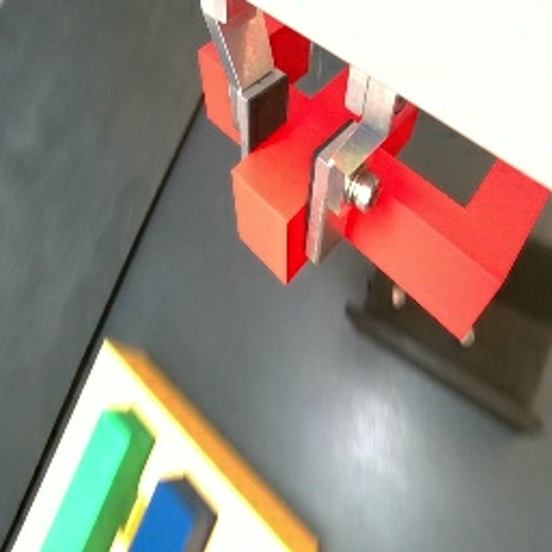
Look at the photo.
**Question:** Say the depth of the surface at (61, 192). (in centimetres) Reply in plain English.
**Answer:** The camera is separated from the surface at (61, 192) by 37.8 centimetres.

**Question:** How far is the surface at (473, 294) from me, looking through this camera in centimetres? Reply in plain English.
**Answer:** The distance between the lens and the surface at (473, 294) is 12.5 centimetres.

**Question:** Let me know the depth of the surface at (425, 326). (in centimetres) Reply in plain English.
**Answer:** In this image, the depth of the surface at (425, 326) is roughly 25.5 centimetres.

**Question:** Would the surface at (199, 180) be farther from the viewpoint than the surface at (324, 356)?
**Answer:** yes

**Question:** camera to the surface at (216, 395) distance pls
(in centimetres) Reply in plain English.
**Answer:** The surface at (216, 395) appears at a camera distance of 32.3 centimetres.

**Question:** distance camera the surface at (136, 464)
(in centimetres) Reply in plain English.
**Answer:** The z-distance from the camera to the surface at (136, 464) is 26.4 centimetres.

**Question:** Tell me how far it is between the surface at (324, 356) and the surface at (199, 180). (in centimetres) Reply in plain English.
**Answer:** The 3D distance between the surface at (324, 356) and the surface at (199, 180) comes to 21.9 centimetres.

